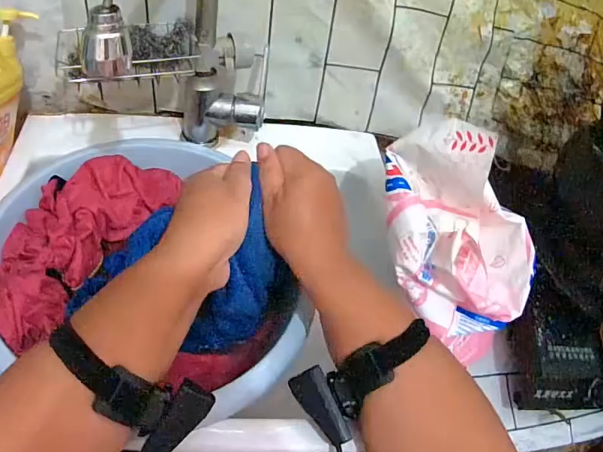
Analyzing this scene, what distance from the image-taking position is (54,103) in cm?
56.7

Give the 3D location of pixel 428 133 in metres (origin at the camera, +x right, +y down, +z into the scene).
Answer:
(0.133, -0.093, 0.457)

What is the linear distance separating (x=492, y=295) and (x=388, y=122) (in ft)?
0.914

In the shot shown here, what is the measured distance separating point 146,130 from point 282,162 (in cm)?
26.5

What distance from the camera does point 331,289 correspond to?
360mm

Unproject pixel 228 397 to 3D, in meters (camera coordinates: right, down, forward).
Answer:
(-0.058, 0.147, 0.372)

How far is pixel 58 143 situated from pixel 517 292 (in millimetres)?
585

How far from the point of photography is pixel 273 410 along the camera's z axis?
38.5 cm

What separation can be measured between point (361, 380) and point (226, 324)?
0.132 metres

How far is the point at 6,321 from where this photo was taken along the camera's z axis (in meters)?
0.333

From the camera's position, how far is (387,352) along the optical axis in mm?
346

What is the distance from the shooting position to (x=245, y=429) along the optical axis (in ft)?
1.178

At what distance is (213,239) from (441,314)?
0.258m

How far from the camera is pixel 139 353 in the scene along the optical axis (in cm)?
28.7

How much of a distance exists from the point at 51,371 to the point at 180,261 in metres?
0.118

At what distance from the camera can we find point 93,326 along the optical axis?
277mm

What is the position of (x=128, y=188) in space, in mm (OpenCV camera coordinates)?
(-187, -42, 478)

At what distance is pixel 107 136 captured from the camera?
0.551m
